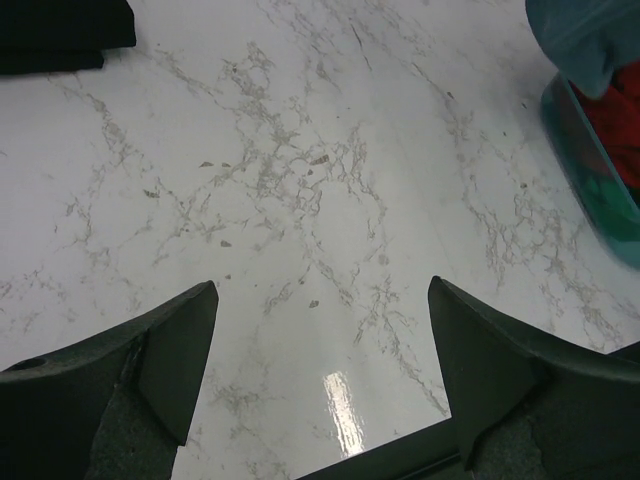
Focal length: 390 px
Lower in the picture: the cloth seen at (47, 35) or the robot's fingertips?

The robot's fingertips.

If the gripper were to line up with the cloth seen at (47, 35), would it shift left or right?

Left.

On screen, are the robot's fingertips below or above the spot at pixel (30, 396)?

Above.

